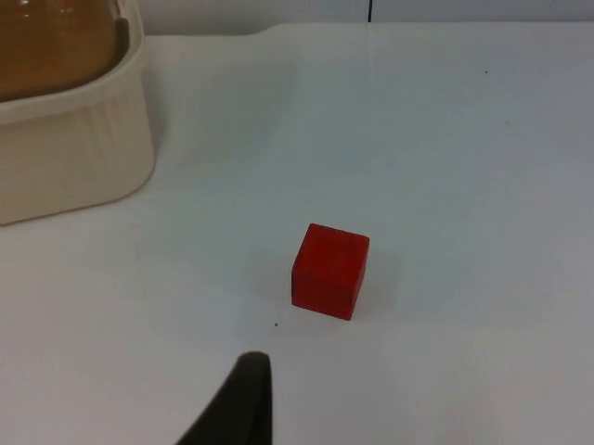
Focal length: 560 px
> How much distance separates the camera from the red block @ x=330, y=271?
That's 41.0 centimeters.
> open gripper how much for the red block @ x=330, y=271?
Around 5.2 centimeters, I'd say.
